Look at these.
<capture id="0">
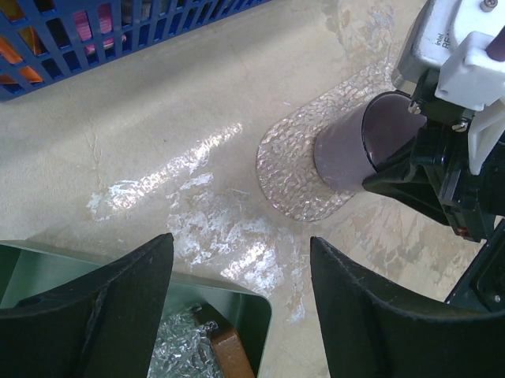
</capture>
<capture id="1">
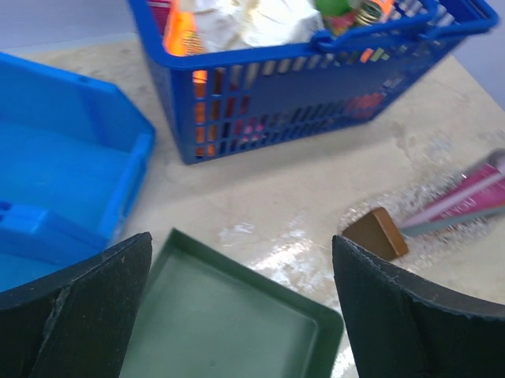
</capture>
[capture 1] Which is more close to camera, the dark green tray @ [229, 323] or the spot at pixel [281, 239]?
The dark green tray @ [229, 323].
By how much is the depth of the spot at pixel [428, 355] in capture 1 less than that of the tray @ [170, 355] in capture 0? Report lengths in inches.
8 in.
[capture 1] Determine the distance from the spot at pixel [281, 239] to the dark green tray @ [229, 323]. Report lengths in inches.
5 in.
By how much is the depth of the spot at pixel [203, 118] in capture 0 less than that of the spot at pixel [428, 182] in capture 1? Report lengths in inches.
7 in.
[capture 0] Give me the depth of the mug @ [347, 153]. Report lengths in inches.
11 in.
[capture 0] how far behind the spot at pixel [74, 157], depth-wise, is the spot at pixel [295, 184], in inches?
3 in.
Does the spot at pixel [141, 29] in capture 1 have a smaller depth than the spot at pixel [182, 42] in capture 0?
Yes.
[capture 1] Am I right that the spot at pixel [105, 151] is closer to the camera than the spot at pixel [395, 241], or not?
No.
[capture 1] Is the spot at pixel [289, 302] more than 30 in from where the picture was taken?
No.
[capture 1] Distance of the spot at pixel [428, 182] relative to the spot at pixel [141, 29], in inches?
18 in.
